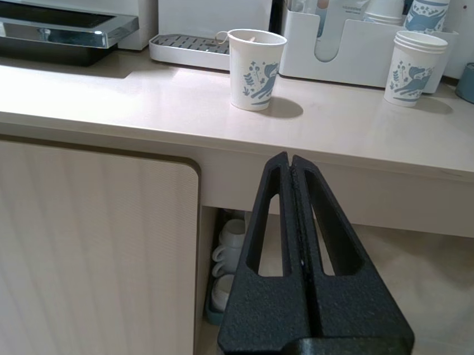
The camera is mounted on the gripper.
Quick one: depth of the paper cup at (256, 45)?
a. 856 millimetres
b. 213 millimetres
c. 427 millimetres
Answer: c
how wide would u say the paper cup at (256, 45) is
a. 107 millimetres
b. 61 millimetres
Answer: b
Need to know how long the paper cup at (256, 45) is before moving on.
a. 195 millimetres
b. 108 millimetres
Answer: b
